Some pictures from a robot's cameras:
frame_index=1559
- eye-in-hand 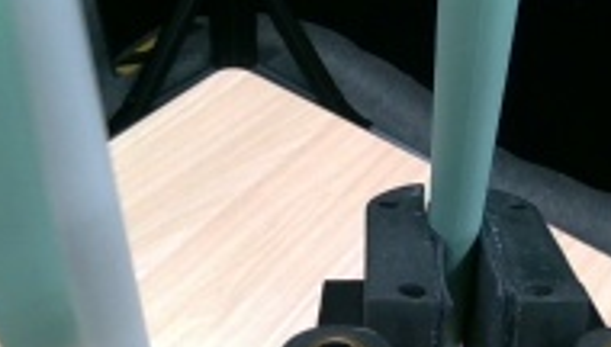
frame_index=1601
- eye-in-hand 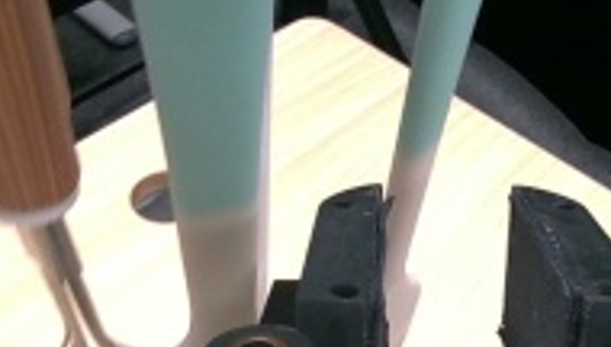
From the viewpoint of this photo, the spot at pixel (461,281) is four hundred seventy-four millimetres away.
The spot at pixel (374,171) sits five hundred forty-five millimetres from the camera.
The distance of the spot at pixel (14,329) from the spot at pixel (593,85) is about nine hundred forty-eight millimetres.
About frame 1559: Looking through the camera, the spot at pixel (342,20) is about one thousand four hundred fifty-five millimetres away.
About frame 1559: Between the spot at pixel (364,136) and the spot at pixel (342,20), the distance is eight hundred sixty-three millimetres.
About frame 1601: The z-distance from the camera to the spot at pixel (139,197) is five hundred nineteen millimetres.
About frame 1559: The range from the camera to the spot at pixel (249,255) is five hundred thirty millimetres.
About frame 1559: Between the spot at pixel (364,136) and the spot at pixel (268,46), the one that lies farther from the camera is the spot at pixel (268,46).
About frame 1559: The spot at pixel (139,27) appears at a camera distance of one thousand six hundred seventy millimetres.
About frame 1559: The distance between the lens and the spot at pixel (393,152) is six hundred twenty-three millimetres.
